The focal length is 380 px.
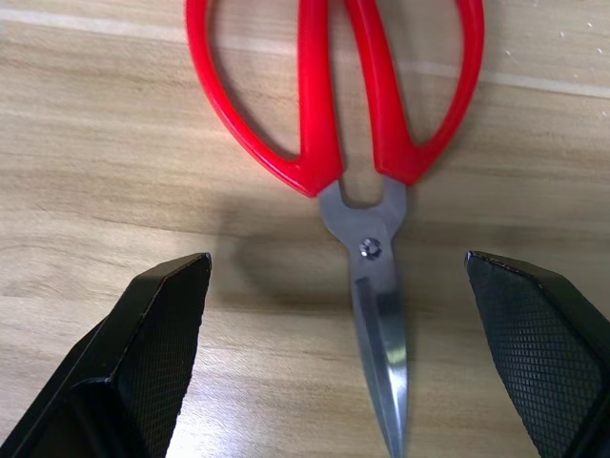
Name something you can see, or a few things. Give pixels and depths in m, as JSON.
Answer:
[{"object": "pivot", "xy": [369, 249], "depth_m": 0.114}]

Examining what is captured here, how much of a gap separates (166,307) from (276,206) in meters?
0.05

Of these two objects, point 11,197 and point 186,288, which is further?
point 11,197

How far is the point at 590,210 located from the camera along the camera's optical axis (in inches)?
4.85

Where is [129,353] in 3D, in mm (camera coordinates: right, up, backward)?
(-29, -20, -61)

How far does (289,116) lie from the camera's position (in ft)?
0.39

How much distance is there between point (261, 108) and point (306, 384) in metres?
0.09

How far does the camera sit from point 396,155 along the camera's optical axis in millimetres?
115

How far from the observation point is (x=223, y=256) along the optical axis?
11.3cm

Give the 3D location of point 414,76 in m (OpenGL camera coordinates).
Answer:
(0.036, 0.051, -0.121)

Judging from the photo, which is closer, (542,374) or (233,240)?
(542,374)

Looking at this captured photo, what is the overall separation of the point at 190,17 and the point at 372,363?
0.12 metres

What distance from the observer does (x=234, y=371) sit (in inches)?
4.39

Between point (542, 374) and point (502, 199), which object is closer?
point (542, 374)

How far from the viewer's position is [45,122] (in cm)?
11.3

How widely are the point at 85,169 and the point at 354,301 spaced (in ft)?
0.30

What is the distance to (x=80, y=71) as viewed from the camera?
0.375 feet

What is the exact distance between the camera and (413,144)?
0.382ft
